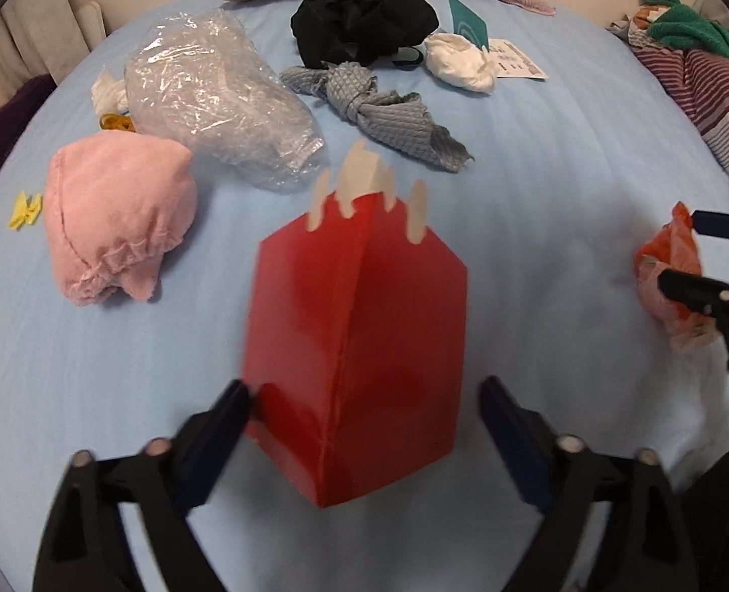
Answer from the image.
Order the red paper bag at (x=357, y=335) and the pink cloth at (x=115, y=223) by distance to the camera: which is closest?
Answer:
Of the red paper bag at (x=357, y=335) and the pink cloth at (x=115, y=223), the lower depth value goes to the red paper bag.
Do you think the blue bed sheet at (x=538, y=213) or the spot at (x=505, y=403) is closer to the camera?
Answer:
In the comparison between the blue bed sheet at (x=538, y=213) and the spot at (x=505, y=403), the closer to the camera is the spot at (x=505, y=403).
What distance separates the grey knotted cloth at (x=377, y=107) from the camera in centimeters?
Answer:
The depth at the grey knotted cloth at (x=377, y=107) is 15.4 centimeters.
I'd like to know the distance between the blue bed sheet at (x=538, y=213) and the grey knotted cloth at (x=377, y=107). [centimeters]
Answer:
The vector from the blue bed sheet at (x=538, y=213) to the grey knotted cloth at (x=377, y=107) has a length of 11.2 centimeters.
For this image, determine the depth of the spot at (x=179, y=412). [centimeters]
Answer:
From the viewpoint of this photo, the spot at (x=179, y=412) is 12.2 centimeters away.
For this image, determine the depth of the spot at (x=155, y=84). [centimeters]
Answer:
The photo places the spot at (x=155, y=84) at a depth of 10.4 centimeters.
